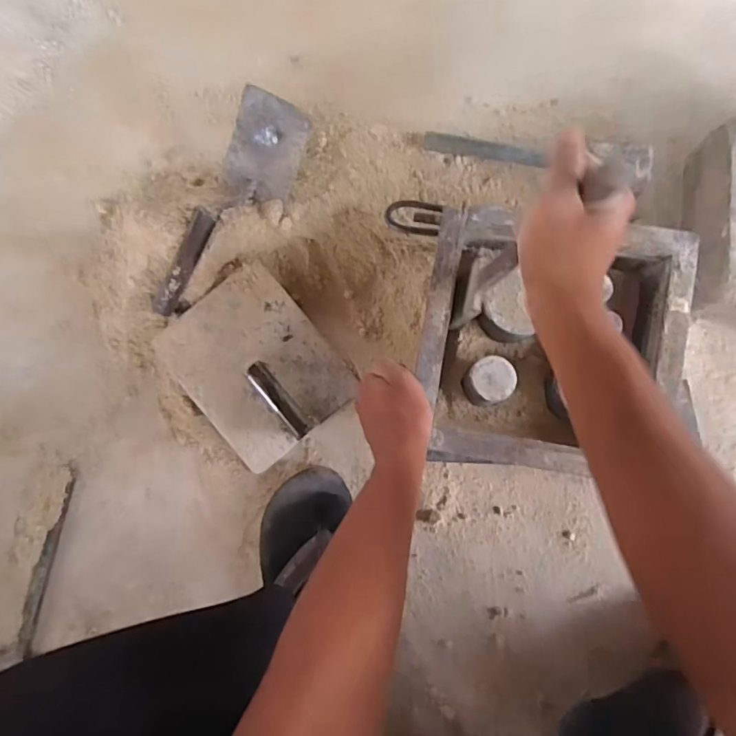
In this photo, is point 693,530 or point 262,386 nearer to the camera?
point 693,530

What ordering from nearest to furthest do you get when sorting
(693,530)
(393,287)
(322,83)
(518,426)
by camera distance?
1. (693,530)
2. (518,426)
3. (393,287)
4. (322,83)

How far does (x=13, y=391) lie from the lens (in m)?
0.66

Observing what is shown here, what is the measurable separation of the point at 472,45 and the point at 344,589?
2.262ft

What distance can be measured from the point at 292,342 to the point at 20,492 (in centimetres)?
38.0

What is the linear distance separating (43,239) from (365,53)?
506mm

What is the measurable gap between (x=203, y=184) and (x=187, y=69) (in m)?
0.19

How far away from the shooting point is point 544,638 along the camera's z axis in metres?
0.58

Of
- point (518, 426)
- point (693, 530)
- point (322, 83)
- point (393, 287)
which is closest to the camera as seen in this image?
point (693, 530)

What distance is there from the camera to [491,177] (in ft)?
2.12

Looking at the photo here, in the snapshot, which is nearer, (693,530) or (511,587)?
(693,530)

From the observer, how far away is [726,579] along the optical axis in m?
0.26

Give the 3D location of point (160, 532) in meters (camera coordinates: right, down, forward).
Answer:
(-0.249, 0.197, 0.623)

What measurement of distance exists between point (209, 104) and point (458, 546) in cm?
66.1

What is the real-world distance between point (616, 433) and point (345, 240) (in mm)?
417

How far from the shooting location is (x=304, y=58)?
2.342 feet

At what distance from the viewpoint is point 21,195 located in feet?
2.34

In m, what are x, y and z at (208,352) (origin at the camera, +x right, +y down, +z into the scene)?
(-0.191, -0.019, 0.623)

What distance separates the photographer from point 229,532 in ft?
2.02

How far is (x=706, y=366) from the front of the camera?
61.0 centimetres

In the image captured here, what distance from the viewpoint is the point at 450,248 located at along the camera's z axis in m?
0.52

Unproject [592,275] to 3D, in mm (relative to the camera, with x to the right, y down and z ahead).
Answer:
(144, -59, 332)
